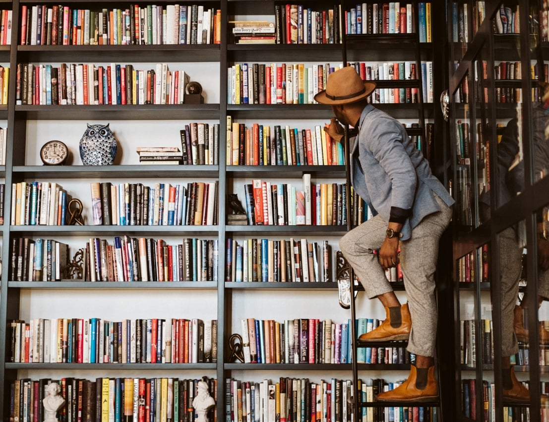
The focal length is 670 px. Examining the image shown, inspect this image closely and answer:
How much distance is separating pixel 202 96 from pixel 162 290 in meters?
1.15

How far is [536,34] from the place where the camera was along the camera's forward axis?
188cm

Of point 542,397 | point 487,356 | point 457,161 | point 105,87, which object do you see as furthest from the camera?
point 105,87

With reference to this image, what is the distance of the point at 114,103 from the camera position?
3.75 meters

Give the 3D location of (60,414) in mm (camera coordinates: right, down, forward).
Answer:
(-1146, 1088, 3561)

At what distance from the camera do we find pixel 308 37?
374cm

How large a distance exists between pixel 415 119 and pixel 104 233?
74.5 inches

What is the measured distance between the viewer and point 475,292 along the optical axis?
2.80 metres

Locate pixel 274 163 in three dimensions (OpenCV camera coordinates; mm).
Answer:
(-3, -263, 3682)

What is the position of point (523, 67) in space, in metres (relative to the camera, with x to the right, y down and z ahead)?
(0.75, -0.43, 2.01)

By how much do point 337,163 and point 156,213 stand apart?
104cm

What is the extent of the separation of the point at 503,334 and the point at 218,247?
5.52 feet

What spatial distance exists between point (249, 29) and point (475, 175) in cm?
165

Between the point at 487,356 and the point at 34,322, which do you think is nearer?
the point at 487,356

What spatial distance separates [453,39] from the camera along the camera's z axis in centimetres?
327

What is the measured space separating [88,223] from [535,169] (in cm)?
268

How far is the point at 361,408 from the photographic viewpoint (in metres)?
3.52

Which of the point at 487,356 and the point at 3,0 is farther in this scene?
the point at 3,0

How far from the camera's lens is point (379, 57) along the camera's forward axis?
388 cm

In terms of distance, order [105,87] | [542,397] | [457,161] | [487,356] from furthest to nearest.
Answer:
[105,87] > [457,161] > [487,356] > [542,397]

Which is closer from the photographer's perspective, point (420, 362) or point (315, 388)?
point (420, 362)

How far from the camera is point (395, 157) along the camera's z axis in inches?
104

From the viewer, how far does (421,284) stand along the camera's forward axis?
2.77 metres
